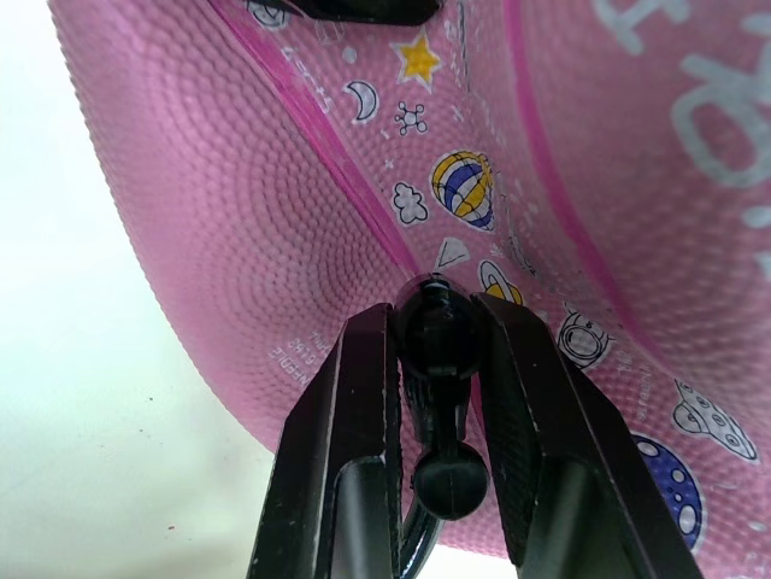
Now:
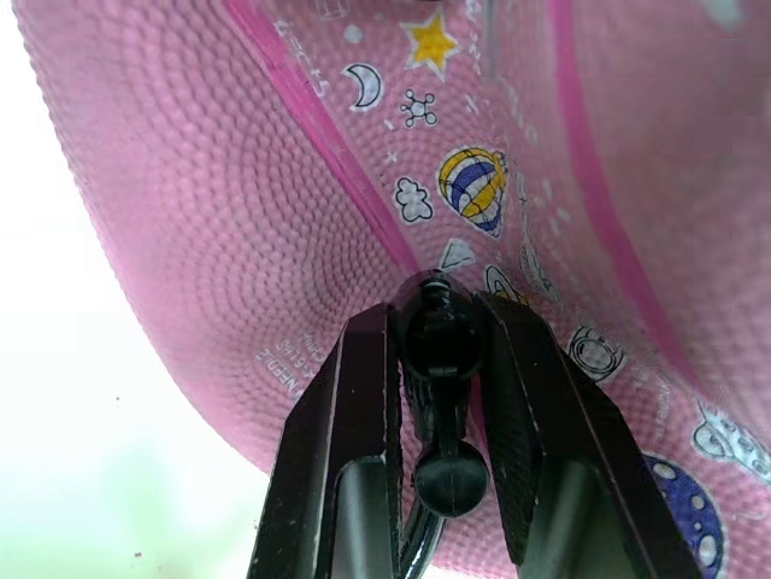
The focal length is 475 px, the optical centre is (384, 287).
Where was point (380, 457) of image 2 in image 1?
on the gripper
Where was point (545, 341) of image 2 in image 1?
on the gripper
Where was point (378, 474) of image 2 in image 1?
on the gripper
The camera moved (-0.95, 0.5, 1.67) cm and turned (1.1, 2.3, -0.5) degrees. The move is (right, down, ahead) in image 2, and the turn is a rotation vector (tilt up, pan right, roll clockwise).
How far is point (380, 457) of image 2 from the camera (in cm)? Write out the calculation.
In image 1: it moves with the camera, so can't triangulate
Depth ≈ 6.0 cm
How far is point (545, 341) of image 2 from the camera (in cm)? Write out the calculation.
In image 1: it moves with the camera, so can't triangulate
Depth ≈ 7.4 cm
